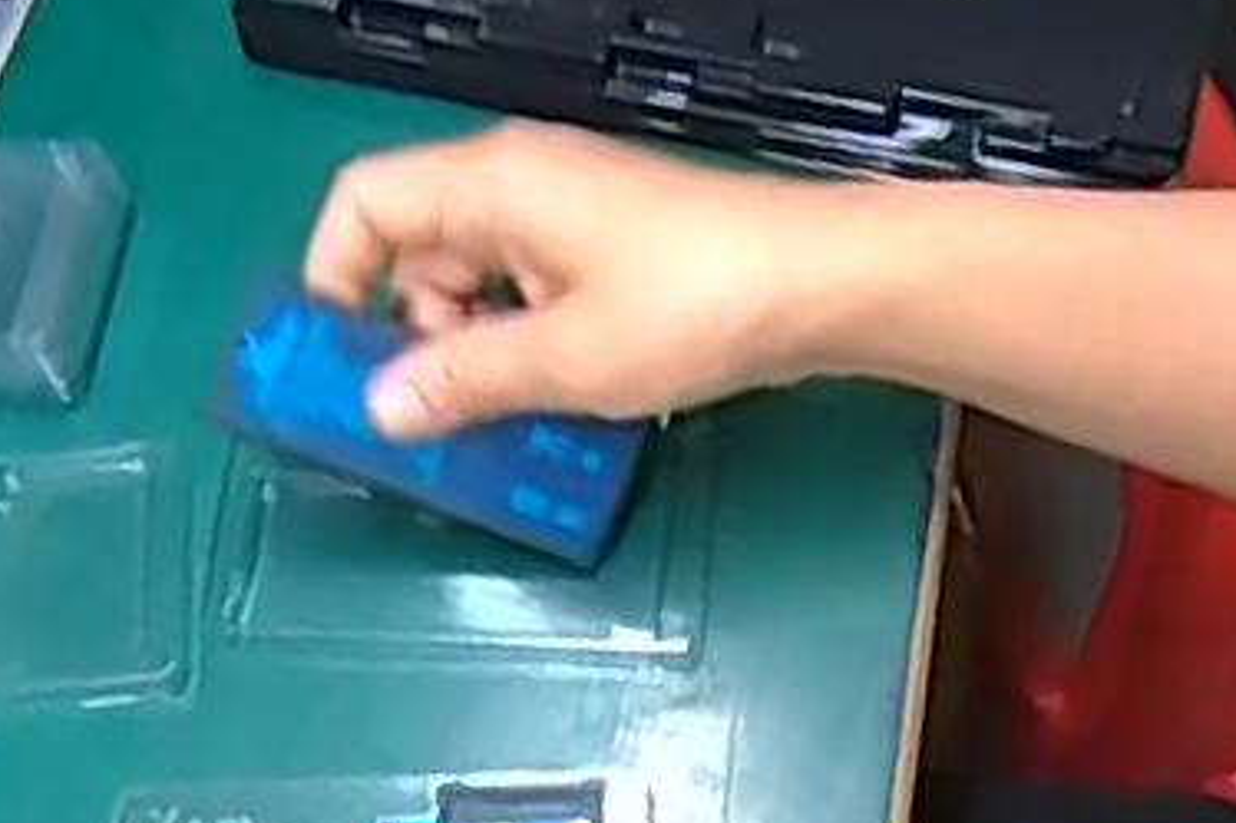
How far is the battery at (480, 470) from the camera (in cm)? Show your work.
Edge pixels: (232, 346), (630, 504)
Physical size ~ 10.5 cm
Size in the image = sqrt((630 - 232)**2 + (504 - 346)**2) = 428 px
Focal length ~ 1860 px
Depth = focal length * physical size / size in the image = 1860 * 10.5 / 428 = 45.6 cm
